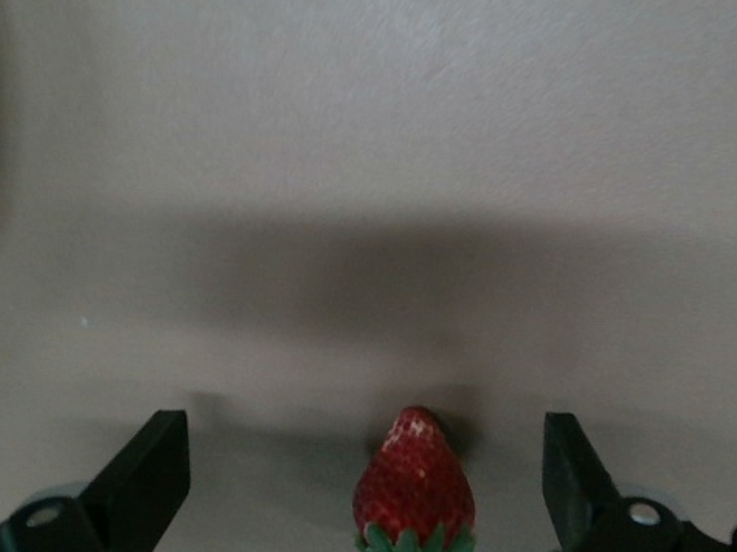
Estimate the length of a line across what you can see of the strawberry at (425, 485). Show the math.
Physical span ~ 2.5 cm
Edges: (359, 485), (467, 485)
Apparent span = 467 - 359 = 108 px
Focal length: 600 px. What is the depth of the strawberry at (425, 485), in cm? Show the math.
Distance from the camera = focal length * physical span / apparent span = 600 * 2.5 / 108 = 13.9 cm
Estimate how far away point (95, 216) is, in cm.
15.4
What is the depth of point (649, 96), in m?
0.146
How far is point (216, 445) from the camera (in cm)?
16.0
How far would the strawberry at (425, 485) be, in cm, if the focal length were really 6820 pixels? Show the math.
Distance from the camera = focal length * physical span / apparent span = 6820 * 2.5 / 108 = 157.9 cm
